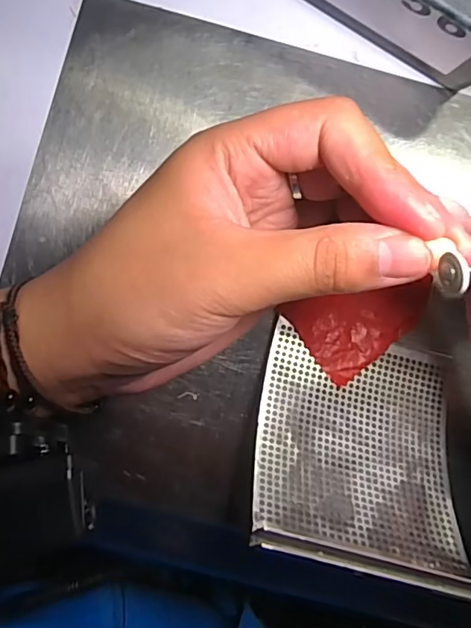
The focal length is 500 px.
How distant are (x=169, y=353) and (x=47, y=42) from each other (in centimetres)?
20.6

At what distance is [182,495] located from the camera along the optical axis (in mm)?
275

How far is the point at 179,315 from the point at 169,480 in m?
0.146

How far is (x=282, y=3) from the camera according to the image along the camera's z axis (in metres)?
0.275

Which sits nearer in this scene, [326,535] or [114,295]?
[114,295]

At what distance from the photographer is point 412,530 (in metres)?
0.245

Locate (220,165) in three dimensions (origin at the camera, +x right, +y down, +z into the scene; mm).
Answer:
(-5, -51, 166)

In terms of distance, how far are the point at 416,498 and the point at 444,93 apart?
8.70 inches

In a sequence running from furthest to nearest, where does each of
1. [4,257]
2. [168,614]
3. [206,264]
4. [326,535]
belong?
1. [168,614]
2. [4,257]
3. [326,535]
4. [206,264]

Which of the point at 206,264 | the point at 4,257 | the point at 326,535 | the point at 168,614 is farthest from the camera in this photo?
the point at 168,614

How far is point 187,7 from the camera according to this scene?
10.53 inches

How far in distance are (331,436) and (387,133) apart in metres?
0.170

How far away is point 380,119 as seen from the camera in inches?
11.15

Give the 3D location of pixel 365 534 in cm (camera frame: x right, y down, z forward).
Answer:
(5.6, 9.6, 23.6)

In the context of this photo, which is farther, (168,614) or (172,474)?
(168,614)

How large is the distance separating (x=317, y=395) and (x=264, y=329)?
0.143 feet

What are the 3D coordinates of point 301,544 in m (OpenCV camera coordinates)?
(0.027, 0.096, 0.223)

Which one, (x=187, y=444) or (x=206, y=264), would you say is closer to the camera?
(x=206, y=264)

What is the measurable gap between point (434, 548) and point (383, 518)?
2.4 centimetres

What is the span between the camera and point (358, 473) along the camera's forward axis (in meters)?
0.257

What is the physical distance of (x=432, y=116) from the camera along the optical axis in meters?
0.288

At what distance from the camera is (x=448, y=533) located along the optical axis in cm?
25.0

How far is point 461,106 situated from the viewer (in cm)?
29.0
